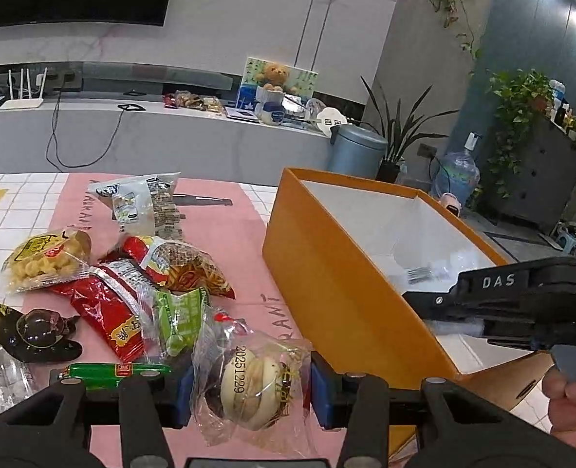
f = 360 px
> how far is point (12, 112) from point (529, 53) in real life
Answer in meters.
3.26
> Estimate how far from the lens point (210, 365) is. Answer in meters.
0.12
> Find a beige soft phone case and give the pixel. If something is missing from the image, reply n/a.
n/a
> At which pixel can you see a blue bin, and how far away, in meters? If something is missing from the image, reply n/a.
(355, 147), 1.59 metres
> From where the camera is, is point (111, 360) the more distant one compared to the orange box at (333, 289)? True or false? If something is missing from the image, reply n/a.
False.
